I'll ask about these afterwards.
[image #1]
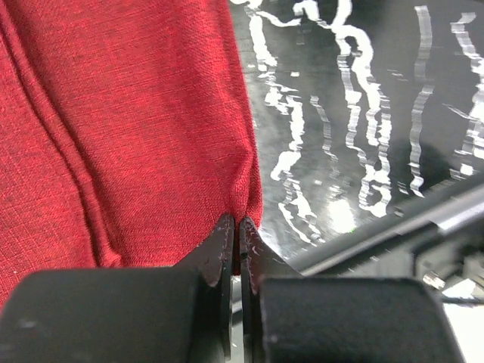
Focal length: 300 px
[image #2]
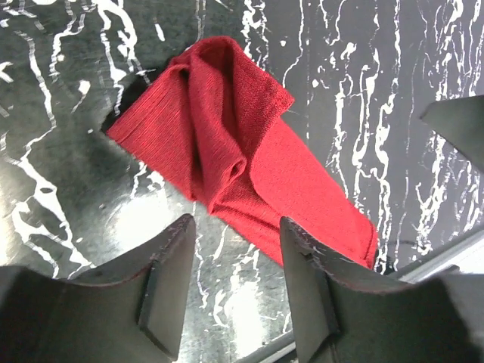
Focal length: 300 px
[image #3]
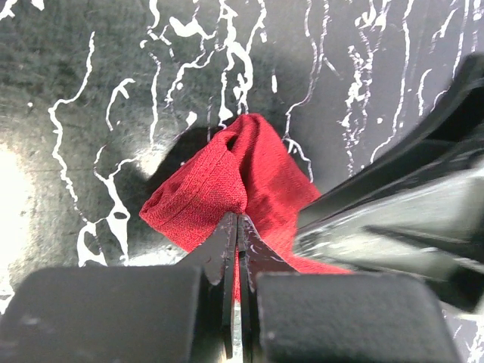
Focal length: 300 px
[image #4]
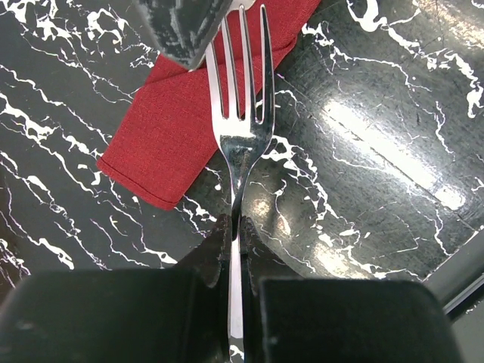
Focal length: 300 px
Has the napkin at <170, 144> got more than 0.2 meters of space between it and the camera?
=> yes
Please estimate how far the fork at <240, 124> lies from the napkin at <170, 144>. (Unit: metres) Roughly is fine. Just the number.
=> 0.13
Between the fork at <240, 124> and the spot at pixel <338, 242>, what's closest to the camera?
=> fork at <240, 124>
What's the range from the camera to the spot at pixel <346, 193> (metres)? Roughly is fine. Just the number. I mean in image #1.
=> 0.22
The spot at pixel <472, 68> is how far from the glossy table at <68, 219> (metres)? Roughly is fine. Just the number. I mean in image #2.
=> 0.53
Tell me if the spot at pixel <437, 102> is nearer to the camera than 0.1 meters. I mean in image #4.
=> no
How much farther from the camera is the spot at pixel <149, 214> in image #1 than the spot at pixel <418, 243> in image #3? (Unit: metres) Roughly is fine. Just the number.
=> 0.04
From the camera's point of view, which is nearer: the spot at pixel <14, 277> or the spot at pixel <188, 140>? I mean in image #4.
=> spot at pixel <188, 140>
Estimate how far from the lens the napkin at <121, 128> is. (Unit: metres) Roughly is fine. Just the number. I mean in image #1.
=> 0.15
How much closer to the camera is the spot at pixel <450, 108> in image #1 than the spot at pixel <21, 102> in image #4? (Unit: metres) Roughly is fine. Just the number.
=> 0.10
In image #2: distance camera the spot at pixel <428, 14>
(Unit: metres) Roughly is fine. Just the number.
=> 0.34
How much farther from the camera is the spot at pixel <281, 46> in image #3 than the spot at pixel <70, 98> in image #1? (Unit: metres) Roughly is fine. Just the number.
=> 0.05
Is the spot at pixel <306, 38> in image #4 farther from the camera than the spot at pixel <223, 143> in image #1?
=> yes
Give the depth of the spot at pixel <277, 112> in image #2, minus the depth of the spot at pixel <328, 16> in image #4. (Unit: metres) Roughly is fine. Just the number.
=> -0.07
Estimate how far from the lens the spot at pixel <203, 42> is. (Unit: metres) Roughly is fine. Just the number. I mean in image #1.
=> 0.13
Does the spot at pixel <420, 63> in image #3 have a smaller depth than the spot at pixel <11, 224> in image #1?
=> no
